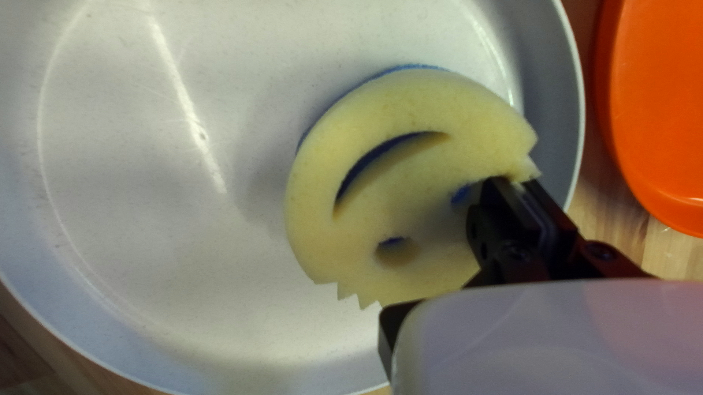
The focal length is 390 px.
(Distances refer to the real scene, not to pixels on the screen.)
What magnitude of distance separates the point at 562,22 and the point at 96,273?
22.8 centimetres

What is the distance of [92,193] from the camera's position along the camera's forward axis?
0.17 meters

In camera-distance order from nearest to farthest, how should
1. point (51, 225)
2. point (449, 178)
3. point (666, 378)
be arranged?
point (666, 378) < point (449, 178) < point (51, 225)

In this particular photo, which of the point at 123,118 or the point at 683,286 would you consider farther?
the point at 123,118

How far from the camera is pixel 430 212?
0.508ft

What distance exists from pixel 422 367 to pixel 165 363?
0.600ft

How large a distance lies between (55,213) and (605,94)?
249 millimetres

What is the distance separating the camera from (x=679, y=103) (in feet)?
0.64

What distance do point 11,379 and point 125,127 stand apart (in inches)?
6.37

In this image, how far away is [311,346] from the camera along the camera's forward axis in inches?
9.06

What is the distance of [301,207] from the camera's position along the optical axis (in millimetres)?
152

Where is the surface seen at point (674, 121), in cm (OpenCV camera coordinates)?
(16.7, -4.4, 20.0)

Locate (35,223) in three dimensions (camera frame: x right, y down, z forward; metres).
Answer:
(-0.134, 0.007, 0.164)

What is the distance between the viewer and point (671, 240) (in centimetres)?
24.4

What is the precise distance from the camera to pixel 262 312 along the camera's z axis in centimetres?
21.3

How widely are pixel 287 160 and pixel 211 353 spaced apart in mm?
121

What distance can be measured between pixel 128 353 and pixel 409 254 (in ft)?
0.48

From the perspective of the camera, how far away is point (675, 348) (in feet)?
0.21

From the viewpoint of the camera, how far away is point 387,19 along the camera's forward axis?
0.508 feet

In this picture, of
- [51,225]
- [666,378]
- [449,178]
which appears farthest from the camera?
[51,225]

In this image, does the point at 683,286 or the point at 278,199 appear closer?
the point at 683,286

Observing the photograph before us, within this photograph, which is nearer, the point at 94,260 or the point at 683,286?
the point at 683,286

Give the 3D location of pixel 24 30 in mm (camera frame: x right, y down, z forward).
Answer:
(-111, -60, 132)
